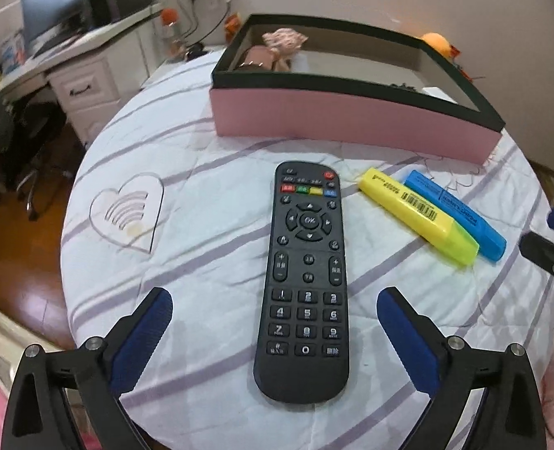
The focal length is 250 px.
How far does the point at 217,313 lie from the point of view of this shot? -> 12.6 cm
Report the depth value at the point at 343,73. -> 27.4 cm
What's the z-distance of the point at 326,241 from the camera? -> 14.1 cm
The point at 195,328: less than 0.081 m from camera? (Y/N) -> N
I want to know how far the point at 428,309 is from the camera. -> 12.9 cm
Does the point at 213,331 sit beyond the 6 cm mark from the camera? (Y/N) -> Y
